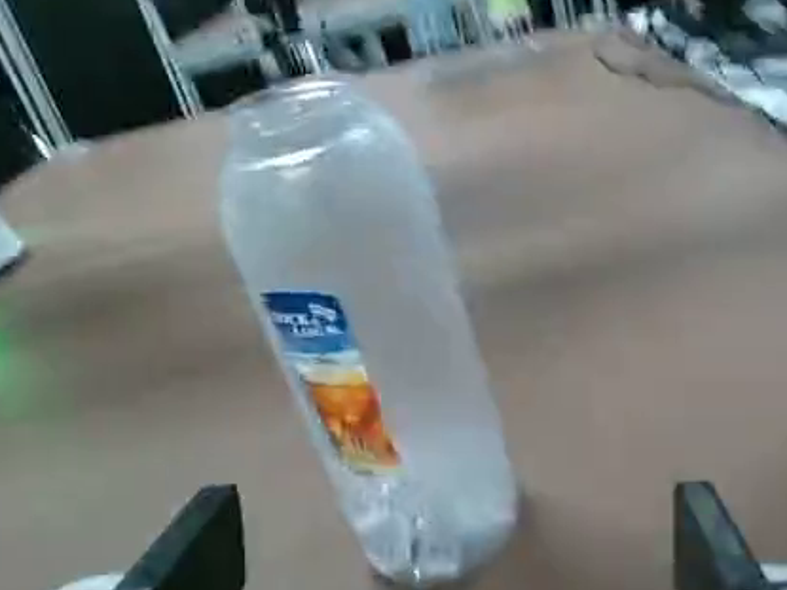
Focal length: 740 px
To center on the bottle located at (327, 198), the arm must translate left.
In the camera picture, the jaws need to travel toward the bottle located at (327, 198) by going up.
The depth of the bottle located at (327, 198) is 27.7 centimeters.
